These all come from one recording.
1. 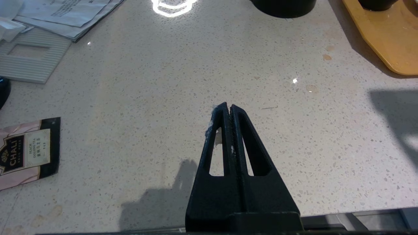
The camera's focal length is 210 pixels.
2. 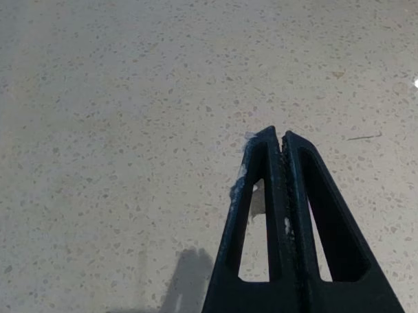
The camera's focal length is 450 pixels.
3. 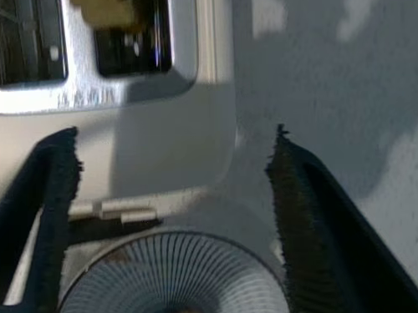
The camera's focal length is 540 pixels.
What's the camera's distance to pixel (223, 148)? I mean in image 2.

12.0 inches

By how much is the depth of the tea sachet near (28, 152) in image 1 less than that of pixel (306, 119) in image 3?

5.9 inches

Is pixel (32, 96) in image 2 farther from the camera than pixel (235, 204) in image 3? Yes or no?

No

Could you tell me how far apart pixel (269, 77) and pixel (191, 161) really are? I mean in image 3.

8.3 inches

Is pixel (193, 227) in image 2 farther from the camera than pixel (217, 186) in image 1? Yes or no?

Yes

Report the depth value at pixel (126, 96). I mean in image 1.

12.5 inches

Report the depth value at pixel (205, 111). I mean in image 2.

12.7 inches

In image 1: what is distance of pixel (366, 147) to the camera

10.9 inches

